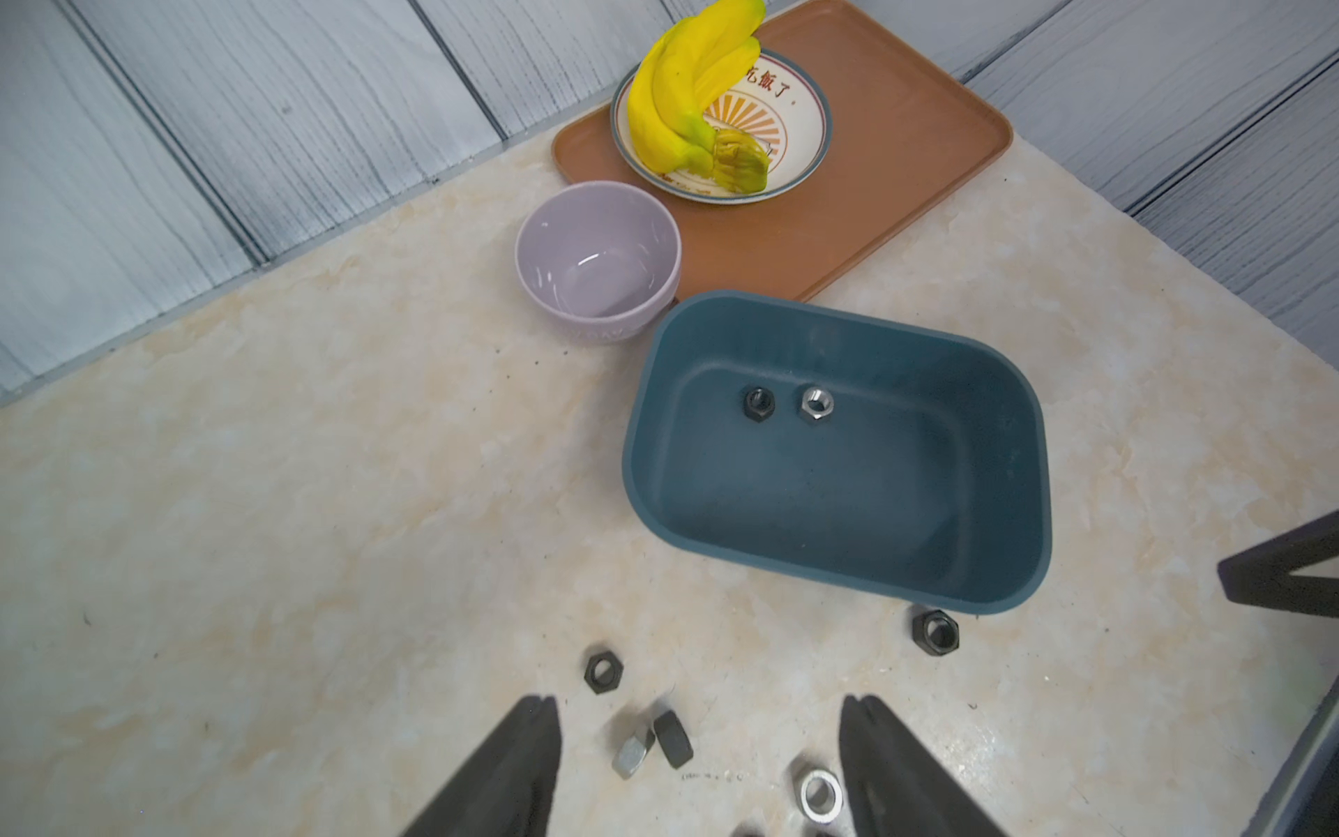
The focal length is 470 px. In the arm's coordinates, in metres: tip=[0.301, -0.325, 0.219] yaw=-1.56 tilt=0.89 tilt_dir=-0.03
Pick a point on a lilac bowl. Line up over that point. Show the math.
Lilac bowl: at (597, 261)
Where the gripper would land: (668, 679)
Offset right in the picture ≈ -0.058 m
Offset up in the picture ≈ 0.277 m
Picture right, in the arm's axes = (cos(yaw), sin(yaw)) = (cos(-1.56), sin(-1.56)) = (0.011, -1.000)
Picture up, in the arm's axes = (-sin(yaw), cos(yaw)) = (1.000, 0.011)
Move = offset right * picture right + offset up * picture up = -0.058 * (0.011, -1.000) + 0.277 * (1.000, 0.011) = (0.276, 0.061) m
Target = tip + move = (0.301, -0.325) + (0.276, 0.061) = (0.577, -0.264) m
Length of the move = sqrt(0.276^2 + 0.061^2) = 0.283 m
Lined up before moving (within 0.02 m)? 0.283 >= 0.02, so no
